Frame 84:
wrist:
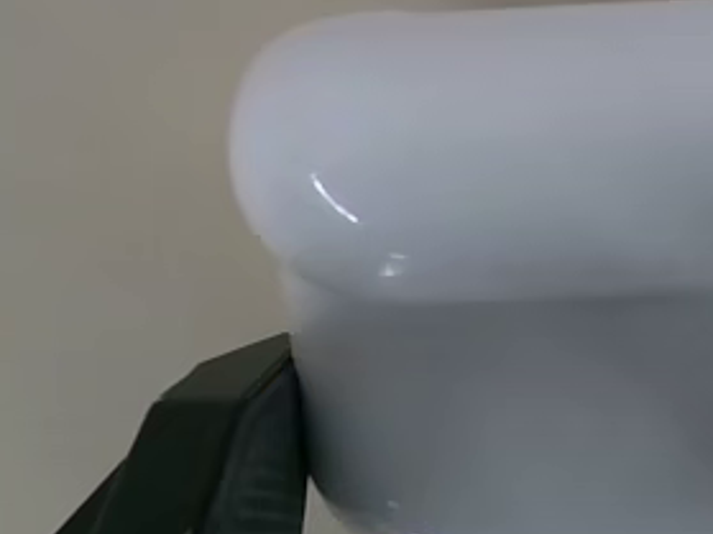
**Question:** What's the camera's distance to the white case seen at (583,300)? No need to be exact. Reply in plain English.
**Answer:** Its depth is about 3 inches.

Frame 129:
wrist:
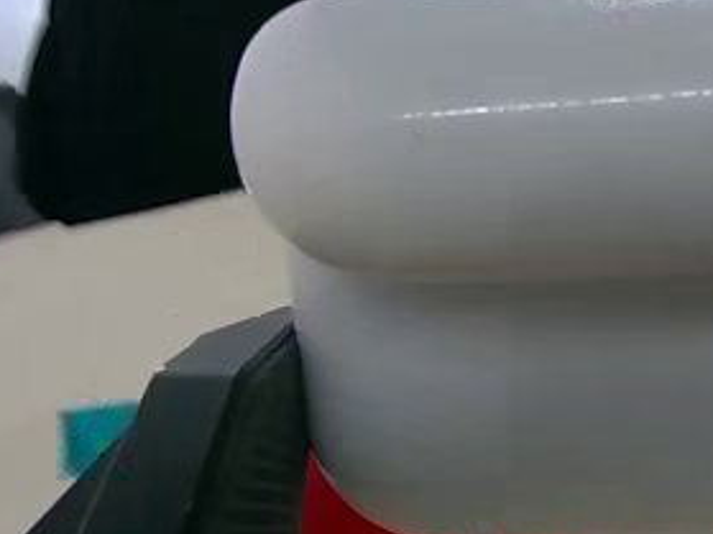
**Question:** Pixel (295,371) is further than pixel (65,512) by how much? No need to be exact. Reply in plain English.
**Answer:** by 1 inch

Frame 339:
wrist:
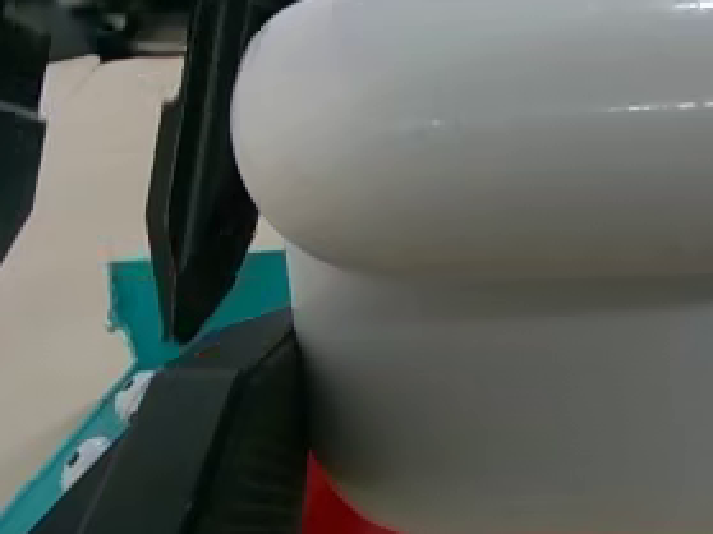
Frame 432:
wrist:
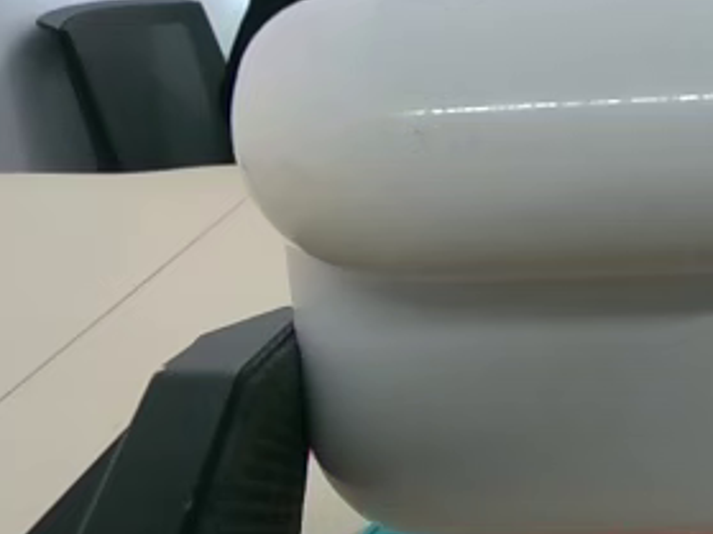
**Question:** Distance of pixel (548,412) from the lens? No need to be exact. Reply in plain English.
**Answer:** Its depth is about 3 inches.

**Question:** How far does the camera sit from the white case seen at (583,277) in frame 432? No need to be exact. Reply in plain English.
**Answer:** Its depth is about 3 inches.

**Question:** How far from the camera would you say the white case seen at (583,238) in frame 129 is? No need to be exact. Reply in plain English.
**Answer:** 3 inches.

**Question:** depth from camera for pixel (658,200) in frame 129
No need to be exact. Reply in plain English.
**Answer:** 3 inches or so.

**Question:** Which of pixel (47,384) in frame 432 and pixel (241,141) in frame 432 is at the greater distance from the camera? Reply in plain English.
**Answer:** Farther: pixel (47,384) in frame 432

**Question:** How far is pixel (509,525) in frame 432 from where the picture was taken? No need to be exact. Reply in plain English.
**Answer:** The depth is 3 inches.

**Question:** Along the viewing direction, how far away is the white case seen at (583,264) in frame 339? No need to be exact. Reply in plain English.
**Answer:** I'd say 3 inches.

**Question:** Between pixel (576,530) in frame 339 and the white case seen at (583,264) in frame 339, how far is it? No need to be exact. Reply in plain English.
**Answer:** Around 1 inch, point to point.

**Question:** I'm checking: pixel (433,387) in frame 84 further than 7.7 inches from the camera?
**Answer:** No.

